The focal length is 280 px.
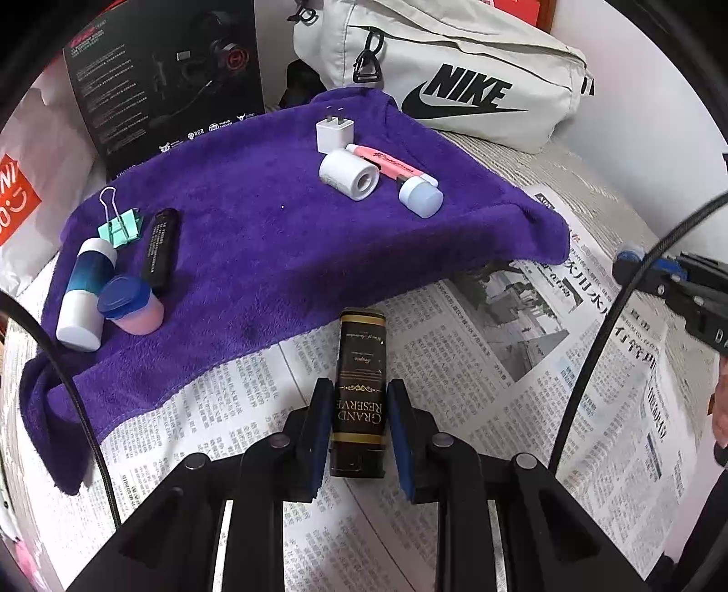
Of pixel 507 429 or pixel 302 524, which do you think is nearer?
pixel 302 524

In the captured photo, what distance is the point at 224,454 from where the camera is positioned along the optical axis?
0.108m

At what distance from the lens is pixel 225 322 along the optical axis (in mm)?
103

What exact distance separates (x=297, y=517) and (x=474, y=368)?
11.1 centimetres

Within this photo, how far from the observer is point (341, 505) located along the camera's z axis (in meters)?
0.100

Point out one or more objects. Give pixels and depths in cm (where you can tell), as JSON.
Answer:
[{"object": "pink jar", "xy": [132, 305], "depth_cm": 10.7}, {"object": "green binder clip", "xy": [121, 230]}, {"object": "white charger", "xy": [334, 135], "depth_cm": 19.6}, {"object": "pink highlighter", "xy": [391, 165], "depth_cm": 18.9}, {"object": "purple towel", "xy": [272, 237], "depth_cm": 16.4}, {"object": "pale blue cap", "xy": [420, 196], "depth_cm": 16.2}]

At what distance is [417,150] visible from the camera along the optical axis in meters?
0.202

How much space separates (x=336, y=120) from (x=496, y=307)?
20.1cm

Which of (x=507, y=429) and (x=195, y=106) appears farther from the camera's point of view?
(x=195, y=106)

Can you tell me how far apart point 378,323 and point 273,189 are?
0.137 meters

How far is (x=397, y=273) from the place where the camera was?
0.133 meters

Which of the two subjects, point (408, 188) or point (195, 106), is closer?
point (408, 188)

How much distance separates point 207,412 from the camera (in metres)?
0.117

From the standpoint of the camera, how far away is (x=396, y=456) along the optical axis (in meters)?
0.086

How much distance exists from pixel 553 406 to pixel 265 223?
207 millimetres

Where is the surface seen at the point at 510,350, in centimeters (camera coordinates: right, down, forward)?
(8.4, 1.9, 13.8)

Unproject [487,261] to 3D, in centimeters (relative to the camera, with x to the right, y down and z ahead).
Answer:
(8.0, -3.5, 16.0)

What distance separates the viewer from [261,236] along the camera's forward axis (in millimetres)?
164
